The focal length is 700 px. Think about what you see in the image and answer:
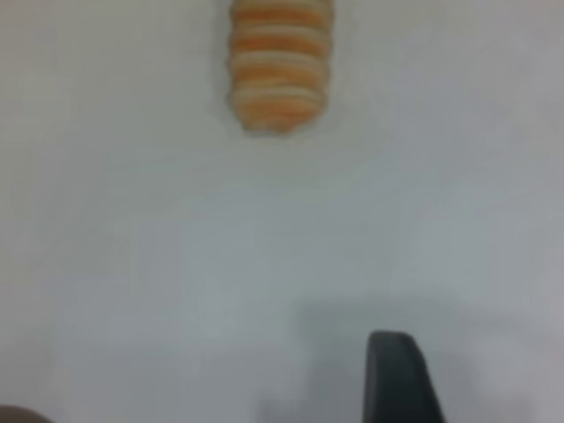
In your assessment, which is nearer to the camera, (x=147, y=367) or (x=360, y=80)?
(x=147, y=367)

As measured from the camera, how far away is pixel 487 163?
447 millimetres

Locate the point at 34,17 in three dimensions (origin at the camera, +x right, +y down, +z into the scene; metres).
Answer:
(-0.160, -0.126, 0.447)

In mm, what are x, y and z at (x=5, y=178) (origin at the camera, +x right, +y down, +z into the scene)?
(-173, -21, 431)

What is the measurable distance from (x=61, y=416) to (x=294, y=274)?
163 millimetres

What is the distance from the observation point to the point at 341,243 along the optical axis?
1.426ft

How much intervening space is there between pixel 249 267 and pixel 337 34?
6.36 inches

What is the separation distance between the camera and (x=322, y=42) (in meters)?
0.417

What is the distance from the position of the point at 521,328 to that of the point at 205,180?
0.697 ft

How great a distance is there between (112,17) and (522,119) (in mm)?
270

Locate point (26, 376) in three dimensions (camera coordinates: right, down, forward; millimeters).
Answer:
(-153, 99, 415)

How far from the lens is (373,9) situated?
1.505 ft

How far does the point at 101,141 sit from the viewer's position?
0.437 metres

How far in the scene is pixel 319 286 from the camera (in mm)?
430

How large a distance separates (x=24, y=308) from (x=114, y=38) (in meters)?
0.180

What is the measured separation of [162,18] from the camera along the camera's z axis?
0.451 metres

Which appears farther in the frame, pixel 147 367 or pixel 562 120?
pixel 562 120

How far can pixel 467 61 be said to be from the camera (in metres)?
0.456

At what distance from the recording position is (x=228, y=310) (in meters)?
0.425

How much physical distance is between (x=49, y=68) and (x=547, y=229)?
1.080 ft
